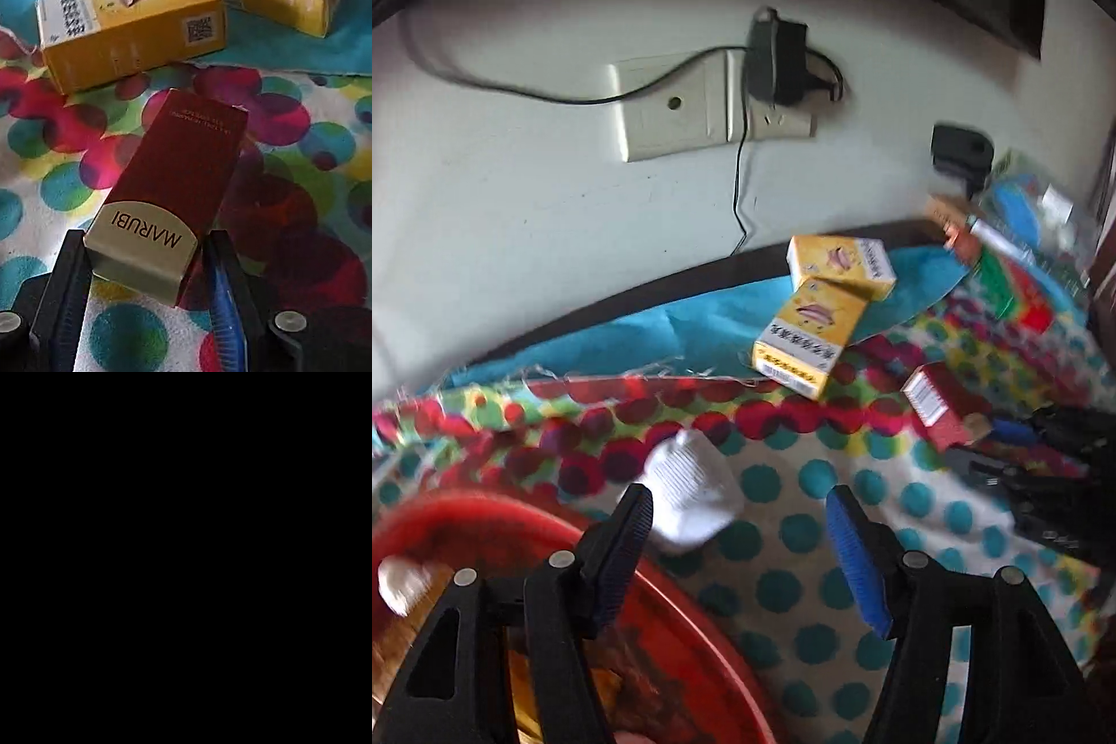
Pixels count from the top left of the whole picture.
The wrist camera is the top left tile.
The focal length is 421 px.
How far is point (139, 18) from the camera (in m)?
0.18
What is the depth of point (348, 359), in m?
0.07
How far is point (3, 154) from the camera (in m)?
0.18
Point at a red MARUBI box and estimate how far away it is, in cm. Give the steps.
Pixel: (173, 184)
Endpoints: (122, 172), (217, 213)
Size in the image = sqrt((217 - 122)^2 + (213 - 172)^2) = 103 px
Physical size: about 2.8 cm
Distance = focal length * physical size / size in the image = 421 * 2.8 / 103 = 11.4 cm
